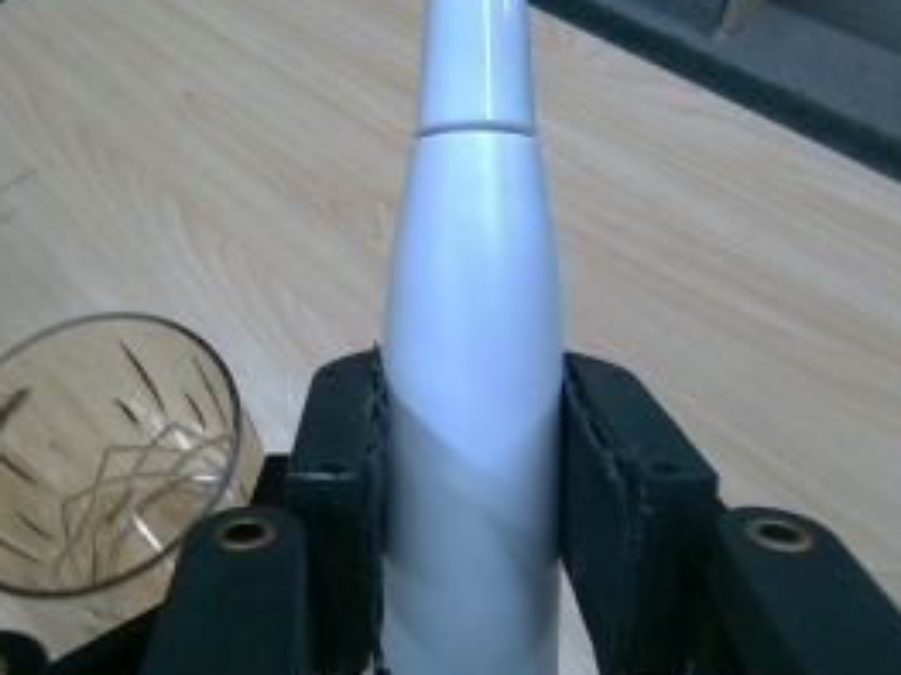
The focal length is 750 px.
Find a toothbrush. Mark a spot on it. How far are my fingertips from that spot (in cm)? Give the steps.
Where the fingertips would meet: at (464, 423), depth ≈ 11.2 cm
Toothbrush: at (471, 340), depth ≈ 9.0 cm
Forward = object depth - fingertip depth = 9.0 - 11.2 = -2.2 cm
Right of the fingertips ≈ -0.1 cm
Down from the fingertips ≈ -1.2 cm
Total distance = sqrt(forward^2 + right^2 + down^2) = sqrt((-2.2)^2 + (-0.1)^2 + (-1.2)^2) = 2.5 cm
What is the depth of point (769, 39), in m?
1.28
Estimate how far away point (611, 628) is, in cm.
7.9
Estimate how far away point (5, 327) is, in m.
0.32
